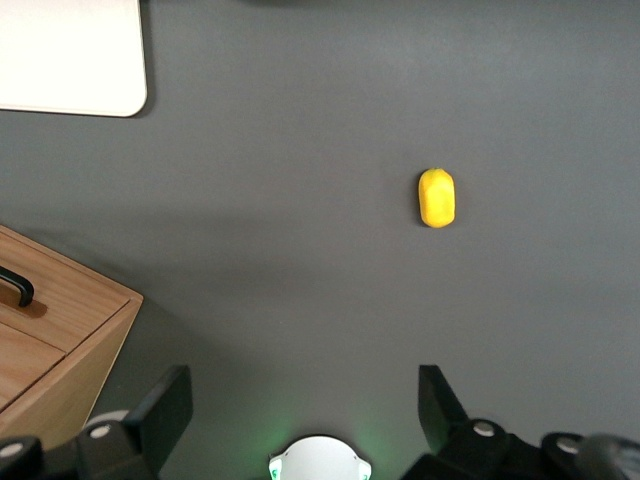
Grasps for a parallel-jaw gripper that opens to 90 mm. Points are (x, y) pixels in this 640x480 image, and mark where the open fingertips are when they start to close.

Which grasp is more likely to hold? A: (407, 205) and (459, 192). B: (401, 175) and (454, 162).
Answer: A

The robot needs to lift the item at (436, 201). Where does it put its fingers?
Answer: [[410, 199], [455, 194]]

